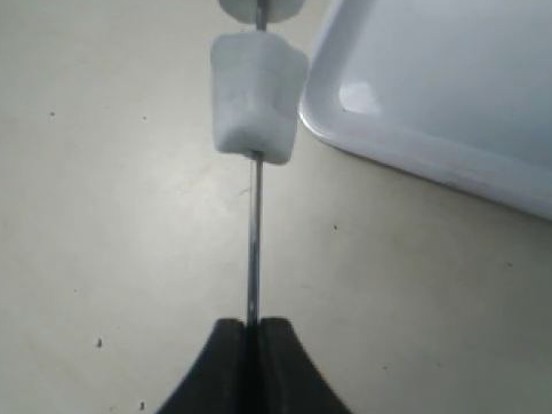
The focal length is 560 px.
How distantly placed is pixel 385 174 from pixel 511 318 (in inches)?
3.08

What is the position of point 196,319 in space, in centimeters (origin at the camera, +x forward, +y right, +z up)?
(28.1, -4.0, -5.7)

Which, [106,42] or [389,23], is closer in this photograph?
[389,23]

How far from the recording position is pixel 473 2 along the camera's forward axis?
0.824 ft

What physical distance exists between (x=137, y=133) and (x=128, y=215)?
52mm

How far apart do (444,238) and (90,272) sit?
7.99 inches

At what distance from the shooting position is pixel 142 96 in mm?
347

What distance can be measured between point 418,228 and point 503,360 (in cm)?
6.0

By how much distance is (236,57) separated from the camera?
0.351 ft

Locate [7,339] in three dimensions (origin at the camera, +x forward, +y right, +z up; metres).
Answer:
(0.348, -0.168, -0.082)

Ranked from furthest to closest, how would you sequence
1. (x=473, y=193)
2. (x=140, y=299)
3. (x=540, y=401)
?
(x=140, y=299), (x=473, y=193), (x=540, y=401)

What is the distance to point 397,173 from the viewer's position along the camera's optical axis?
0.249 m

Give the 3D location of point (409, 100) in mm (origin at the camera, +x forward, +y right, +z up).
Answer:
(254, 59, 48)

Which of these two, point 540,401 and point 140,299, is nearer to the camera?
point 540,401

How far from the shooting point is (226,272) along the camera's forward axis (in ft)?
0.919

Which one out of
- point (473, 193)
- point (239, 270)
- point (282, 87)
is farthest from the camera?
point (239, 270)

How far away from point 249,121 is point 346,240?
6.17 inches

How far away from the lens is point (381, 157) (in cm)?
24.9

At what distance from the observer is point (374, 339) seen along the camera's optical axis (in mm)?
235

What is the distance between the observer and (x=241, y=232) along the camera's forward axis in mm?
282

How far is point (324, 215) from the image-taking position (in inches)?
10.30

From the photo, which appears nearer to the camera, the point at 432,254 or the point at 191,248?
the point at 432,254

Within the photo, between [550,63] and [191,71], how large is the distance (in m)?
0.190
